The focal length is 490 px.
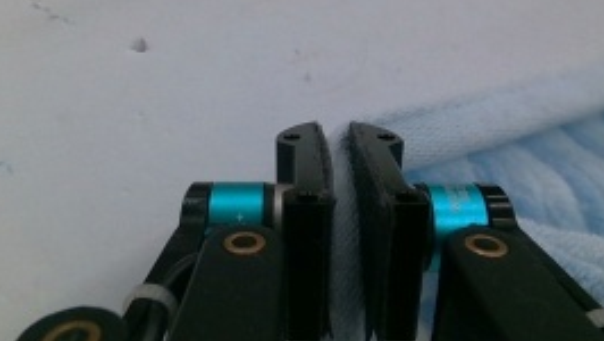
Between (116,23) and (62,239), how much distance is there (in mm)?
83

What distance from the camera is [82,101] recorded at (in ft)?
0.504

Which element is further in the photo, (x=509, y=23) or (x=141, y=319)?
(x=509, y=23)

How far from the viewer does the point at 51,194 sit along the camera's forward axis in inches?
5.36

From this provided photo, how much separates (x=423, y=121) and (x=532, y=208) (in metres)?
0.041

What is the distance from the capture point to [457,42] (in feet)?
0.597

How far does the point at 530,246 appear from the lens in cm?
7.9

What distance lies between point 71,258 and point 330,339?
0.073m

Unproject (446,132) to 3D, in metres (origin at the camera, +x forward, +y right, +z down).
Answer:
(0.155, 0.045, -0.012)

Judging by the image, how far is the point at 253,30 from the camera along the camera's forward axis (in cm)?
17.7

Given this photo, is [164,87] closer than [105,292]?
No

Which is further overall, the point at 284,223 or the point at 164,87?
the point at 164,87

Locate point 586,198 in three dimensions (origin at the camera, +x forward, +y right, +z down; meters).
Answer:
(0.140, 0.079, 0.008)

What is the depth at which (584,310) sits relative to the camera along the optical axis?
0.218ft

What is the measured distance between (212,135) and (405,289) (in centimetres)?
8.6

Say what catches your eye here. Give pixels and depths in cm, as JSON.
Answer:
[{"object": "towel", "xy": [602, 169], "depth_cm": 15.1}]

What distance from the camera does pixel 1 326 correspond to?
0.117m

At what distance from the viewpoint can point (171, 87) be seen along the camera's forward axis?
0.524ft
